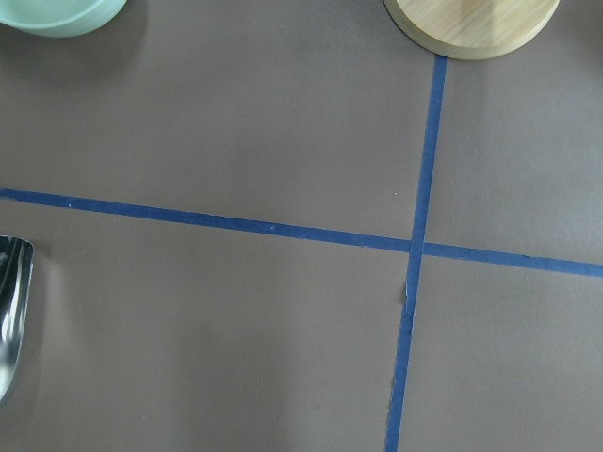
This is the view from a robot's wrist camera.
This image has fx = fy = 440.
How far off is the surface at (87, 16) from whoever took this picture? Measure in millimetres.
about 318 mm
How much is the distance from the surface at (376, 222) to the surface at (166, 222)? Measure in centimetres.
about 17.3 cm
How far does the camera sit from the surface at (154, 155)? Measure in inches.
about 14.3 in
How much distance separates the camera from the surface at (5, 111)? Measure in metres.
about 0.367 m
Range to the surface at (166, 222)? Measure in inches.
about 14.2 in
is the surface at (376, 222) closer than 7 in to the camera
no
